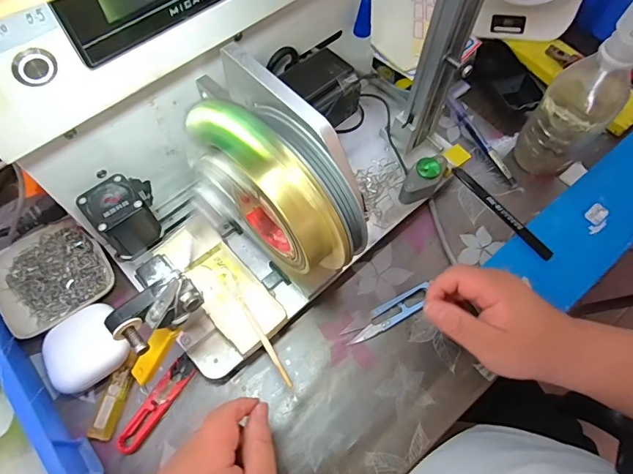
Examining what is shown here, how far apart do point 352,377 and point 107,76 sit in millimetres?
307

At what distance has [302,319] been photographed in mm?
411

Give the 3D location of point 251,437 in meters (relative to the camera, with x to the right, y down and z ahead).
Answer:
(-0.045, 0.139, 0.295)

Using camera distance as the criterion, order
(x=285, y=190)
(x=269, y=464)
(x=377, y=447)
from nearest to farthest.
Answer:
(x=285, y=190) < (x=269, y=464) < (x=377, y=447)

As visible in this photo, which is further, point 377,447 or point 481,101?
point 481,101

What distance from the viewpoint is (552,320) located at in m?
0.322

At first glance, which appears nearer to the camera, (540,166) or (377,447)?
(377,447)

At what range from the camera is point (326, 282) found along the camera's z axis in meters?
0.392

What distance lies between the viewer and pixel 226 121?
233 mm

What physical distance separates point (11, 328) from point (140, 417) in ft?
0.479

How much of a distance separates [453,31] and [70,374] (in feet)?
1.395

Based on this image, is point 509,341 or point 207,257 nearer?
point 509,341

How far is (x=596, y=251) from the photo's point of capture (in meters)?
0.421

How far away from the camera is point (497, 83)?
531 millimetres

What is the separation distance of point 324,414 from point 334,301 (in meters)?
0.103

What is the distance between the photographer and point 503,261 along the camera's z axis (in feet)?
1.394

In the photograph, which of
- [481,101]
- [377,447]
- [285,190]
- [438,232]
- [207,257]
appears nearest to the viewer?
[285,190]

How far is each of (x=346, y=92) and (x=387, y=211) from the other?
0.415 feet

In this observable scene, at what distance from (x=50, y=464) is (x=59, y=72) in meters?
0.256

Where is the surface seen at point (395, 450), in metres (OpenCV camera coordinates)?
(0.068, 0.182, 0.362)

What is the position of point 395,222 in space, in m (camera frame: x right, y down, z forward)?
(0.080, -0.015, 0.433)

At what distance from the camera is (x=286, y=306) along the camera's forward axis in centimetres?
39.3

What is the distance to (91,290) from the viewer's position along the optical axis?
40.1 centimetres
